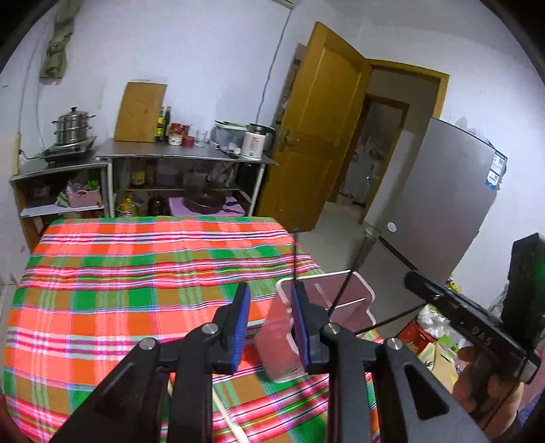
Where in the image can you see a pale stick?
(232, 423)

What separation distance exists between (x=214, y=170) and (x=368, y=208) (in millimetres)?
2356

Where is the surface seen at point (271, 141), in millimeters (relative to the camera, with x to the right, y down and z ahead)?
(19, -622, 1316)

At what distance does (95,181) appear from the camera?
848 mm

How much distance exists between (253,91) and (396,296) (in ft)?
5.854

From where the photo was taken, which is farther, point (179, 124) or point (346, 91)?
point (346, 91)

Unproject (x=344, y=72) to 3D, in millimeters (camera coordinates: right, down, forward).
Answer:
(632, -1360, 1282)

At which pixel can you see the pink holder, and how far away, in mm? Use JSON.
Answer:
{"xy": [354, 300], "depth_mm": 308}

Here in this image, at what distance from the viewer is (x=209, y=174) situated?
151.1 cm

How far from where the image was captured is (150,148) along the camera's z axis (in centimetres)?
105.5

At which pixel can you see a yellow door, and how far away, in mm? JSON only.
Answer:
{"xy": [320, 130], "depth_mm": 1550}

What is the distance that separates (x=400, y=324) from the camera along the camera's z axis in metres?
1.035

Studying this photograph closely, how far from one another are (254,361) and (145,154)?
1.105m

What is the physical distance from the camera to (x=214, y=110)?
1364 mm

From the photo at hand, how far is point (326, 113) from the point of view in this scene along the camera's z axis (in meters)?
1.481

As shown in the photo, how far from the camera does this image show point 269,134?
1283 mm

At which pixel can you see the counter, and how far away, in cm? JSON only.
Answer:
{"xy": [136, 283], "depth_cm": 32.5}

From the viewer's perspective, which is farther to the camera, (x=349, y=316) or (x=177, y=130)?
(x=177, y=130)

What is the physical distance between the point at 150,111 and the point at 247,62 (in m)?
0.827

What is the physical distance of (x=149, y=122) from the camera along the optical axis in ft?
3.651

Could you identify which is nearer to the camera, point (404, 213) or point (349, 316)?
point (349, 316)
